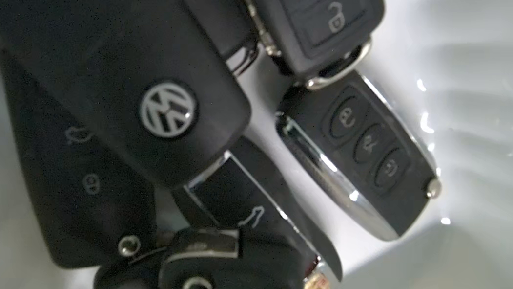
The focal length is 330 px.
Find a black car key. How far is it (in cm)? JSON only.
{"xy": [340, 130], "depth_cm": 9.6}
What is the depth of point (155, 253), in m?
0.10
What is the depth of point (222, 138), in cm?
7.2
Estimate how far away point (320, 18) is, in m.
0.07
